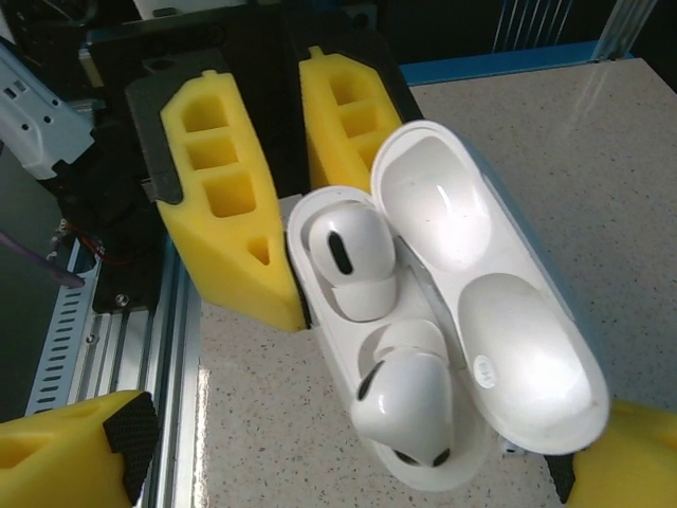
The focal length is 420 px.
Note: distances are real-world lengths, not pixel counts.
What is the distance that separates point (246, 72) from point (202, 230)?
0.211 feet

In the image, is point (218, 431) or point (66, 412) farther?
point (218, 431)

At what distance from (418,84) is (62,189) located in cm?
52.9

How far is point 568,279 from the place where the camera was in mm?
455

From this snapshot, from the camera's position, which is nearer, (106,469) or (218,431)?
(106,469)

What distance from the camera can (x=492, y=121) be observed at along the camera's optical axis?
0.605m

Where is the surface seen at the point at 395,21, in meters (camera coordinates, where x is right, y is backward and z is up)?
(0.087, -0.650, 0.374)

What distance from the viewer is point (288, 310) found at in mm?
87

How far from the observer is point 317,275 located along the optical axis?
0.079 metres

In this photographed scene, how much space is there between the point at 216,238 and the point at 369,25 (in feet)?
0.327

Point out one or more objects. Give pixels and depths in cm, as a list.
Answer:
- case [317,307]: 7.8 cm

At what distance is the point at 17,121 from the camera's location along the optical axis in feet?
1.113

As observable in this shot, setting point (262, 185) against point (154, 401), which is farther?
point (154, 401)

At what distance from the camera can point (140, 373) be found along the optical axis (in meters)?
0.423

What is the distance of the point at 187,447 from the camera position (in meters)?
0.380

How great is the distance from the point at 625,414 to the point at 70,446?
96mm

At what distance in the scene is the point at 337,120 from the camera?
0.104m

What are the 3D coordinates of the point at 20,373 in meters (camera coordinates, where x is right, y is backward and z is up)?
(-0.336, -0.431, -0.121)
